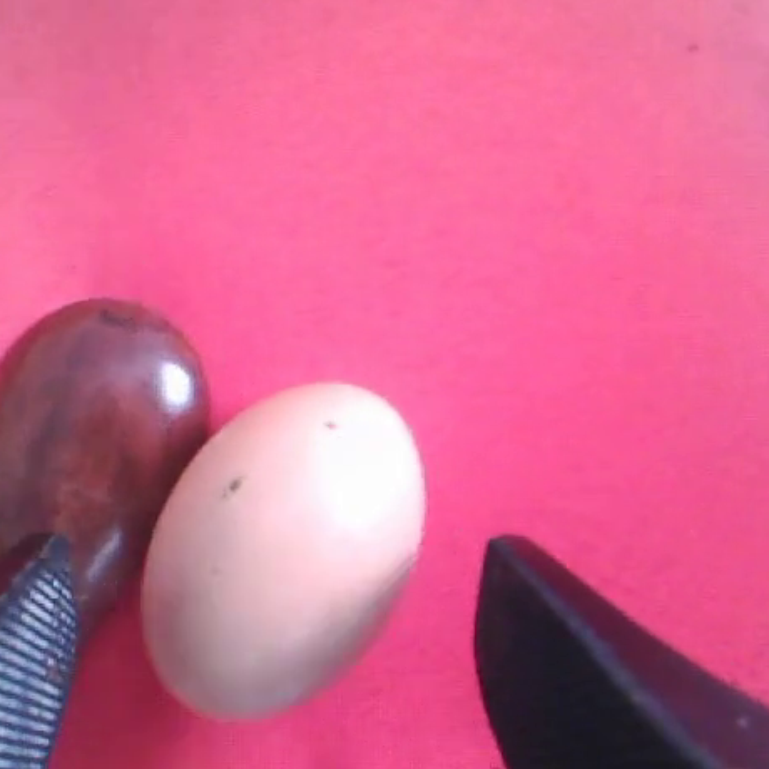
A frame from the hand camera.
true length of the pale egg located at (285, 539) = 5.6 cm
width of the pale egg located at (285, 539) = 3.8 cm
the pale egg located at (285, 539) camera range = 11.9 cm
